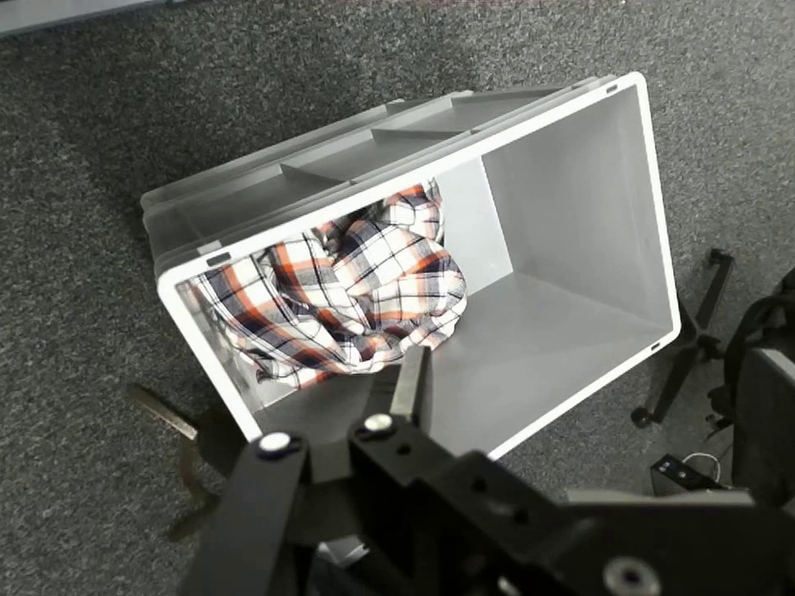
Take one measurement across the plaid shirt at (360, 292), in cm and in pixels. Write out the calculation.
Actual span ≈ 35.2 cm
Edges: (234, 345), (449, 256)
Apparent span = √((449 - 234)² + (345 - 256)²) = 233 px
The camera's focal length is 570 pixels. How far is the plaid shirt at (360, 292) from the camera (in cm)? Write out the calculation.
Distance from the camera = focal length × actual span / apparent span = 570 × 35.2 / 233 = 86.1 cm
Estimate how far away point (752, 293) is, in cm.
223.9
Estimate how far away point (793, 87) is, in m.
2.06
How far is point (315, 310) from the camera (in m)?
0.84
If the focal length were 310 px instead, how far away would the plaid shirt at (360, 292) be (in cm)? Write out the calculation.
Distance from the camera = focal length × actual span / apparent span = 310 × 35.2 / 233 = 46.8 cm
